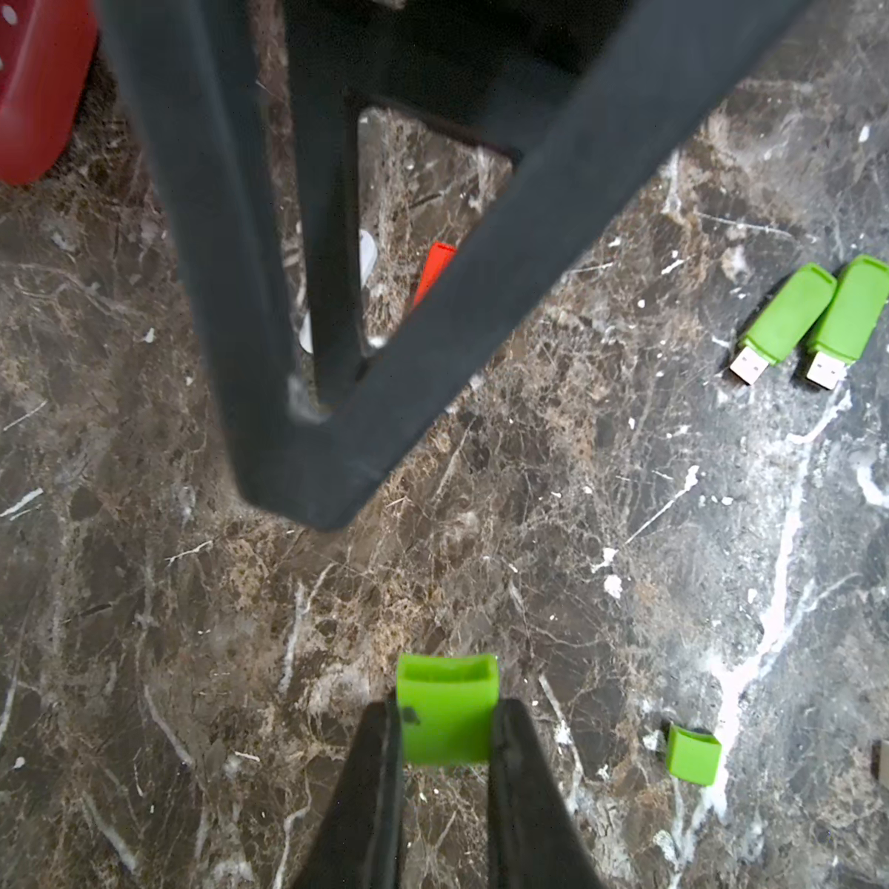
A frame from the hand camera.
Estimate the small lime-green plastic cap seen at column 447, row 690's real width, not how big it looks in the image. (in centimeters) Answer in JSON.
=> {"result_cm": 1.7}
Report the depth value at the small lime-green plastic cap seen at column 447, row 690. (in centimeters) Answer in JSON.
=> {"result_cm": 8.8}
